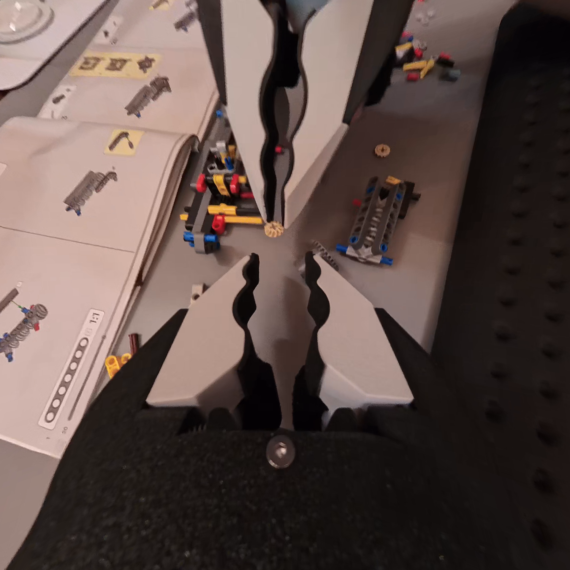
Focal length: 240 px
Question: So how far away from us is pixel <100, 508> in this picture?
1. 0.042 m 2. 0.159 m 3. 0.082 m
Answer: 1

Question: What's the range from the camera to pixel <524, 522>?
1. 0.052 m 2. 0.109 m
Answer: 2

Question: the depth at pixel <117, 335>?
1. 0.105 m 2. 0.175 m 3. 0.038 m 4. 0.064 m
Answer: 2

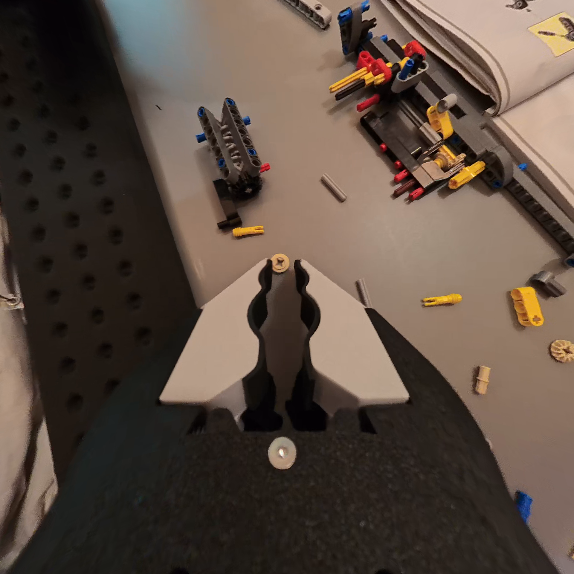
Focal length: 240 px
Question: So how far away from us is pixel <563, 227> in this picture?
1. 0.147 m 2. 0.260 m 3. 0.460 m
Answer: 1

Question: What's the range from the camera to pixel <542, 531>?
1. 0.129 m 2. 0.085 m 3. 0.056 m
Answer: 1

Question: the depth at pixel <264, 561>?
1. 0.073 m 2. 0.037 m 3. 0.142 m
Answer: 2

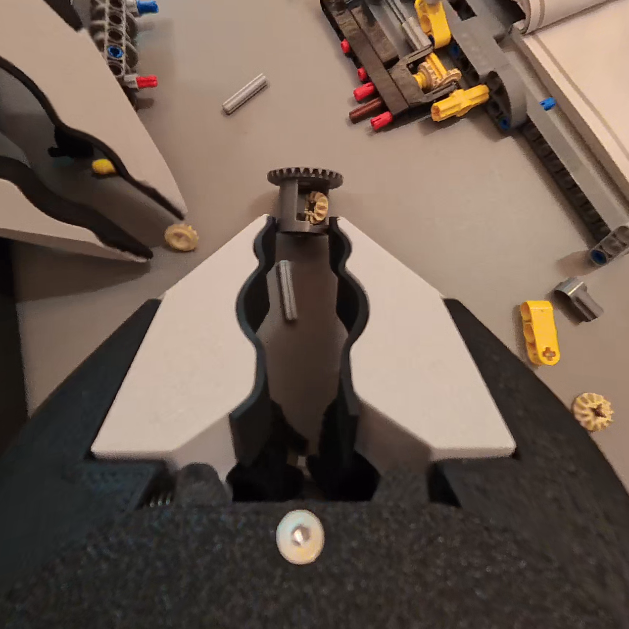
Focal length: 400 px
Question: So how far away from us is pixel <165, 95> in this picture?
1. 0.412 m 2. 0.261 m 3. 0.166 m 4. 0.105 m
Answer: 3

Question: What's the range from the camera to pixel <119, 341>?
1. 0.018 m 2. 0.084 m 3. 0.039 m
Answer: 2

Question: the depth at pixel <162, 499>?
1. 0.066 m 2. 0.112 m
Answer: 1

